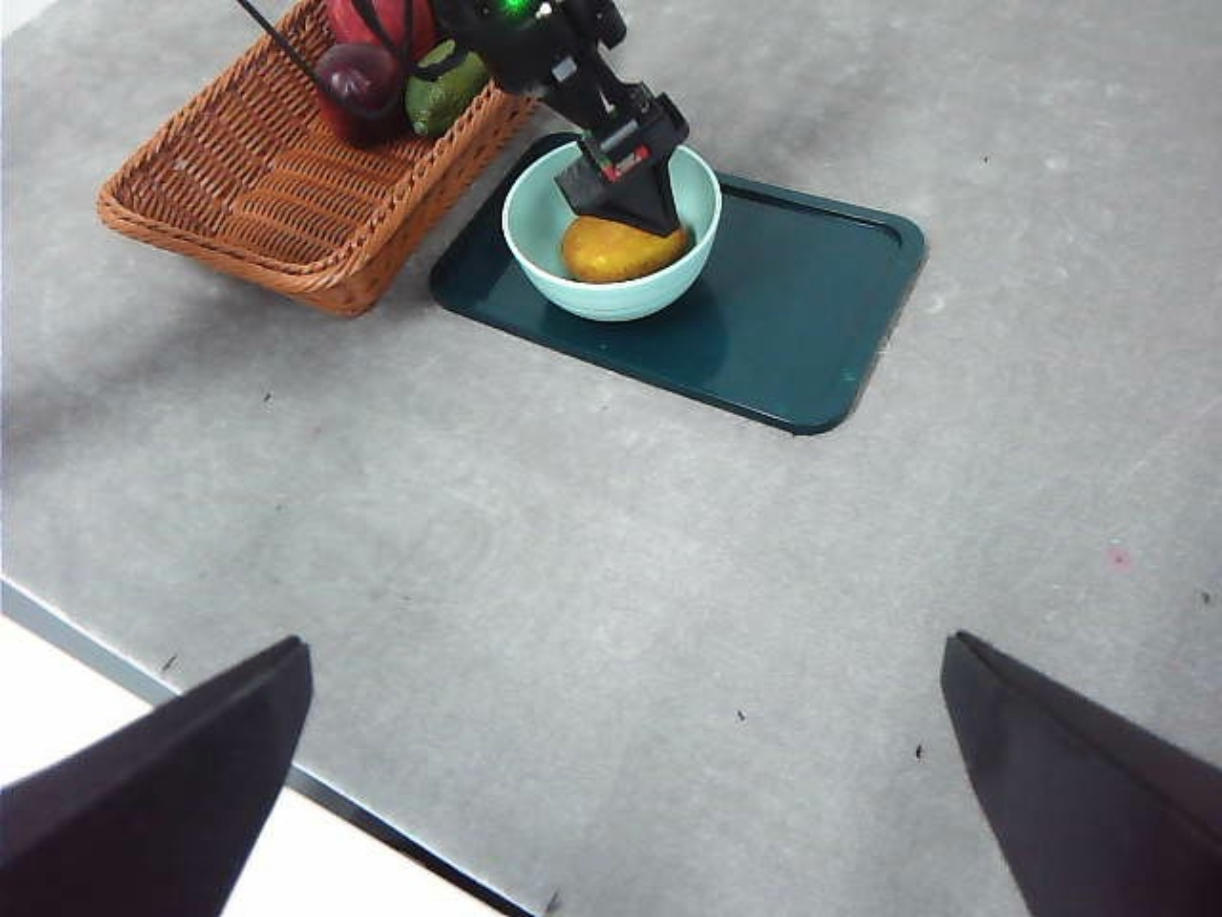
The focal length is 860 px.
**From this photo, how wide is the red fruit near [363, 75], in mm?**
54 mm.

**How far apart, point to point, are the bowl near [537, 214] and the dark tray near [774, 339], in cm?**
15.2 cm.

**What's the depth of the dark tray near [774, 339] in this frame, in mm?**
478 mm.

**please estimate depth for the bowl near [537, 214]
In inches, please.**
19.3 in.

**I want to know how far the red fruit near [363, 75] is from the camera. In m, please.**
0.547 m.

